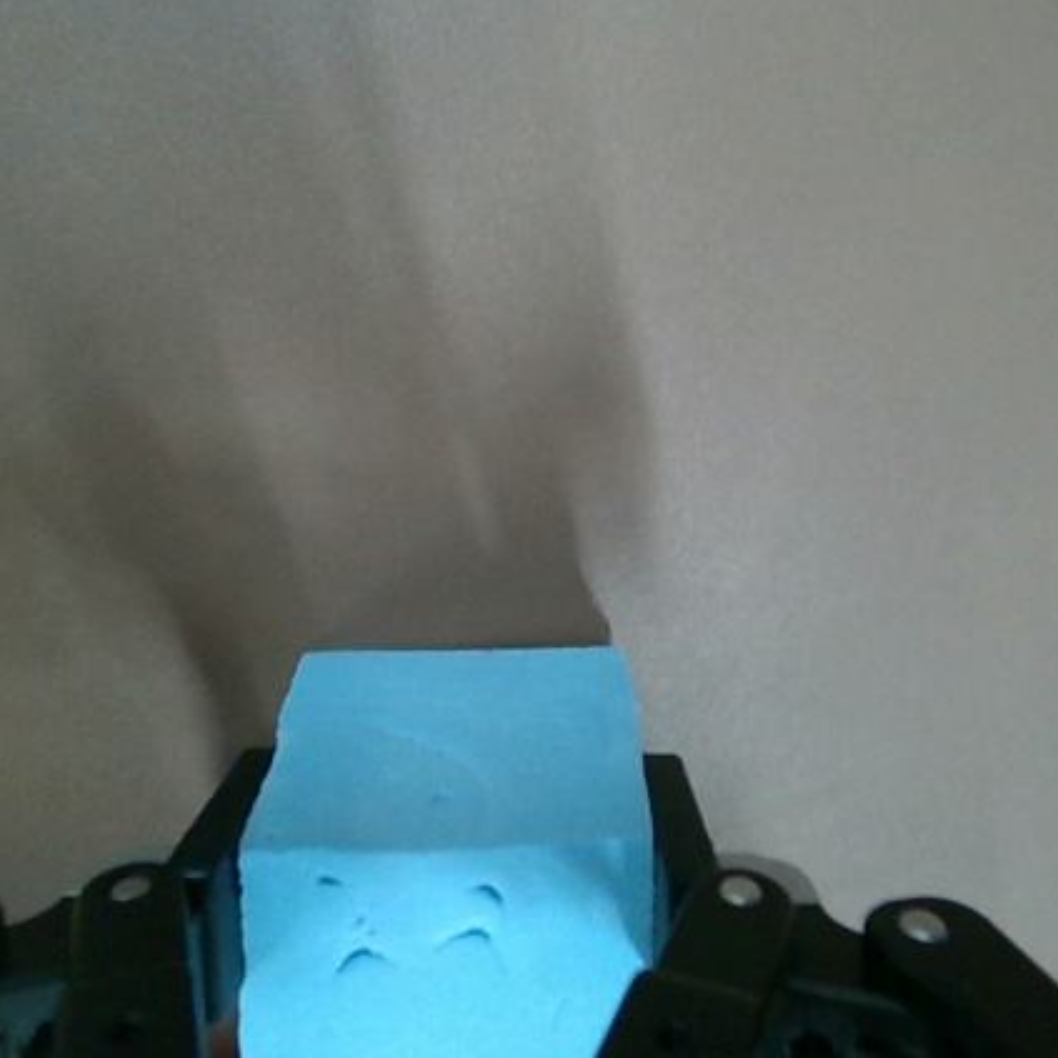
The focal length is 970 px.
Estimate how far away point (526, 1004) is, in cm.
13.4
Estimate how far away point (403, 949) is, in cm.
13.3
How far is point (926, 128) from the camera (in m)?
0.17
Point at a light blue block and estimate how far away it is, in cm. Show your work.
Location: (448, 844)
Edge pixels: (241, 852), (651, 852)
Size in the image = 651 - 241 = 410 px
Actual size ≈ 5.4 cm
Distance from the camera = focal length × actual size / size in the image = 970 × 5.4 / 410 = 12.8 cm
